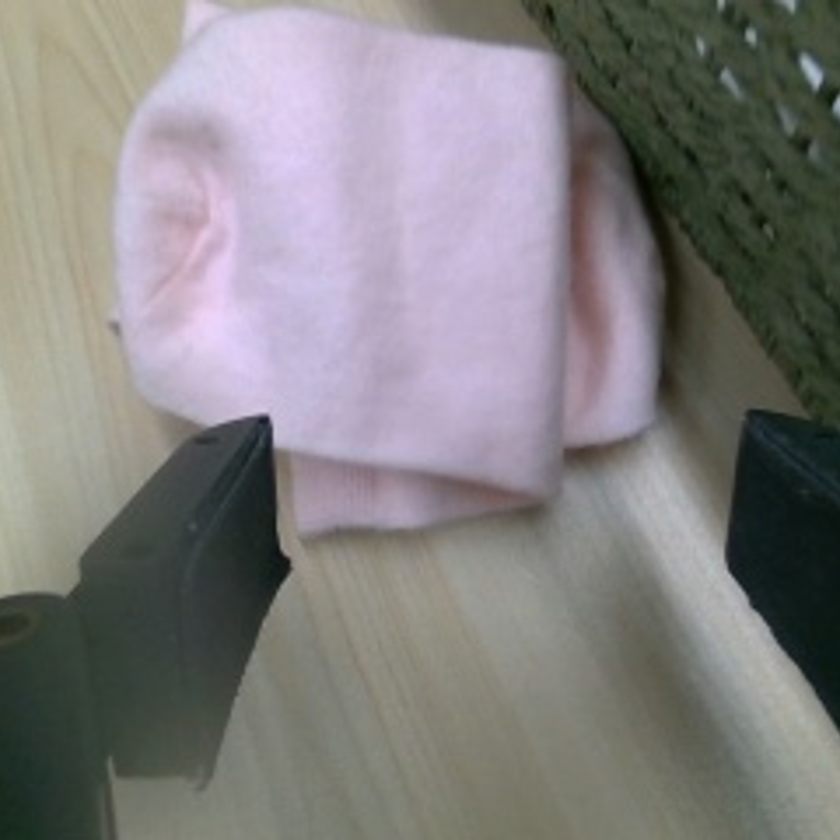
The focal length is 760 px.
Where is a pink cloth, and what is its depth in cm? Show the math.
Position in the image: (393, 274)
Opposite edges: (119, 254), (659, 302)
Size in pixels = sqrt((659 - 119)^2 + (302 - 254)^2) = 542 px
True size ≈ 10.6 cm
Depth = focal length * true size / size in pixels = 760 * 10.6 / 542 = 14.9 cm
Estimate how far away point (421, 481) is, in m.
0.152
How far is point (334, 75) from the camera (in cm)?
14.0
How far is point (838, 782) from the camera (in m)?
0.130
